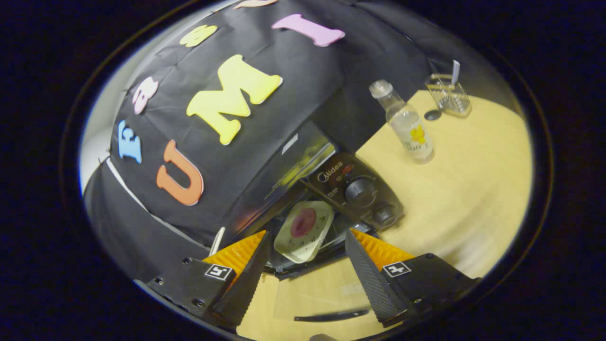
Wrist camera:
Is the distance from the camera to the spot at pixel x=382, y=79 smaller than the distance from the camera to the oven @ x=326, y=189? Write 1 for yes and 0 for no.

0

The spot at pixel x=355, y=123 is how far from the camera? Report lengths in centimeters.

52 cm

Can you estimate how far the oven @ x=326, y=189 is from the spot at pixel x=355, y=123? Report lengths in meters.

0.47 m

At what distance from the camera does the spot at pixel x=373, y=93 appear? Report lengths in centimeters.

21 cm

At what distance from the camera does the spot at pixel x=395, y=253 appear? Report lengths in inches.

3 in

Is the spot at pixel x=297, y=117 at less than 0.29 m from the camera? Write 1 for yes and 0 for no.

0

